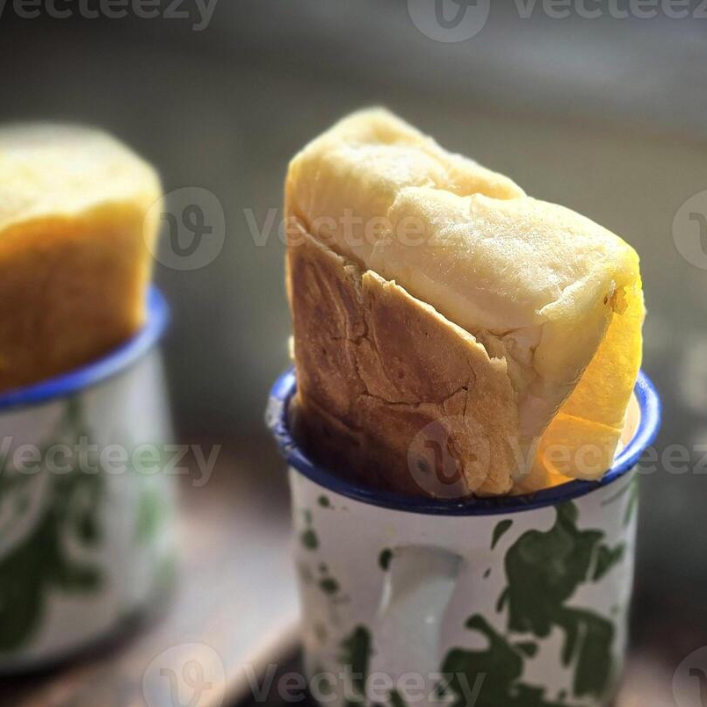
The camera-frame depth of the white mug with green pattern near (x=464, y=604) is 359 mm.
